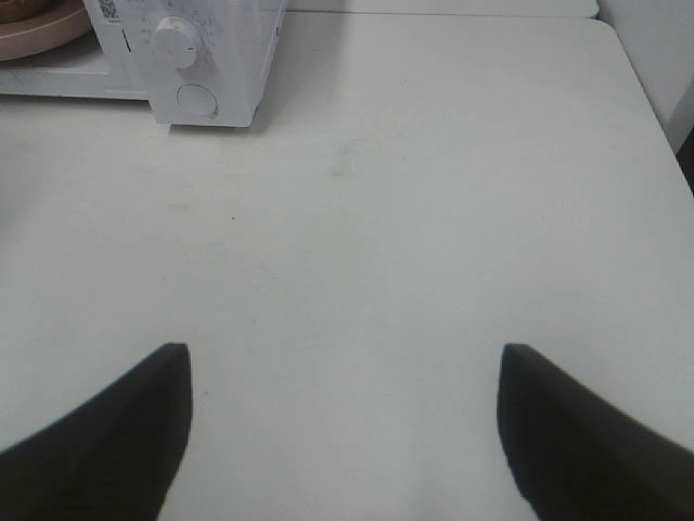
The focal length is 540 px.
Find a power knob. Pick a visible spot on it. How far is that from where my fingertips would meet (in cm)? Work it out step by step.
Where the fingertips would meet: at (348, 379), depth ≈ 12.0 cm
Power knob: at (177, 40), depth ≈ 43.1 cm
Forward = object depth - fingertip depth = 43.1 - 12.0 = 31.1 cm
Right of the fingertips ≈ -13.5 cm
Down from the fingertips ≈ -18.8 cm
Distance = √(forward² + right² + down²) = √(31.1² + (-13.5)² + (-18.8)²) = 38.8 cm
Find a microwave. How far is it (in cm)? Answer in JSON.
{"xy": [191, 56], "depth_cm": 44.2}
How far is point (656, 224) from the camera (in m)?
0.433
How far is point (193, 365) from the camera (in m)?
0.367
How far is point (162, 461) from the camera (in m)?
0.101
